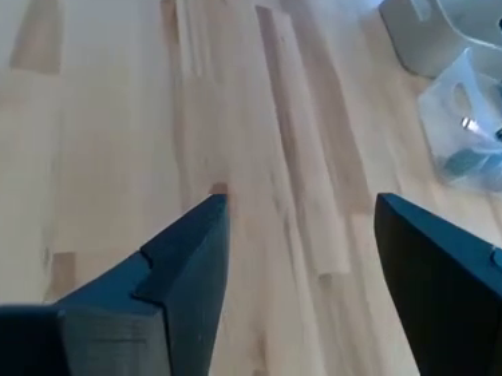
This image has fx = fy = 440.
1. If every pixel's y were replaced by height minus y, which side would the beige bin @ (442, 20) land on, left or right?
Right
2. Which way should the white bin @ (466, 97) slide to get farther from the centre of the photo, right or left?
Right
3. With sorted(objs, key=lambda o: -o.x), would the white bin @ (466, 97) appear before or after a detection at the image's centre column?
Before
